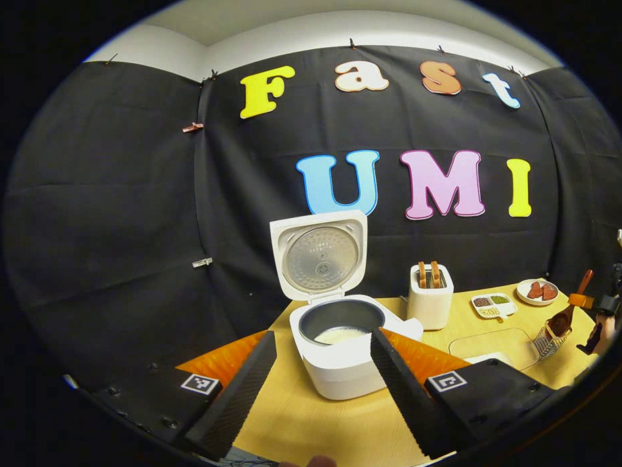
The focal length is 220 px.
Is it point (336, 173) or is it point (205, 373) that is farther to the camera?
point (336, 173)

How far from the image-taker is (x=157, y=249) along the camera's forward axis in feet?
2.23

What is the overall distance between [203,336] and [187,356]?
5.82 inches

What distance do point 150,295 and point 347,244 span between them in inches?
29.01

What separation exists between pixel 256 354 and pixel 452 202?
2.847 ft

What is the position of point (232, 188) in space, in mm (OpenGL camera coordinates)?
(-354, 231, -901)

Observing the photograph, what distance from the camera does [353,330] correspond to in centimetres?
51.2

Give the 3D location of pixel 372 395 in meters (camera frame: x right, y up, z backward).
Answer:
(0.125, -0.381, -0.312)

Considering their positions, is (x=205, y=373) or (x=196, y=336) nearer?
(x=205, y=373)

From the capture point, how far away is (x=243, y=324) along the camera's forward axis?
96.7 centimetres

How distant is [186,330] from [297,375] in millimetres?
590

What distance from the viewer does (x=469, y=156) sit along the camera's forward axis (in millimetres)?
630

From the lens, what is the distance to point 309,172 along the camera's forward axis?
83.8cm

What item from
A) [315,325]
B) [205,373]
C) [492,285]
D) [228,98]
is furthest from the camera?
[228,98]

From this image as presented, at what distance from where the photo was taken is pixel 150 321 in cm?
57.8

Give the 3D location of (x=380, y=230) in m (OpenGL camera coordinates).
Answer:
(0.269, 0.014, -0.796)

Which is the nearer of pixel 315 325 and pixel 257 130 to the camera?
pixel 315 325

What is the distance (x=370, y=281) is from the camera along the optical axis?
2.745 feet

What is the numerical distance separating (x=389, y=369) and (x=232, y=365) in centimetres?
8.7

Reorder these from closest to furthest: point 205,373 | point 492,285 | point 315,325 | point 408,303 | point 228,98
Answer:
point 205,373 < point 315,325 < point 408,303 < point 492,285 < point 228,98

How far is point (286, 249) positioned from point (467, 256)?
720 millimetres

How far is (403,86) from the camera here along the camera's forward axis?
25.18 inches

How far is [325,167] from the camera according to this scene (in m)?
0.82
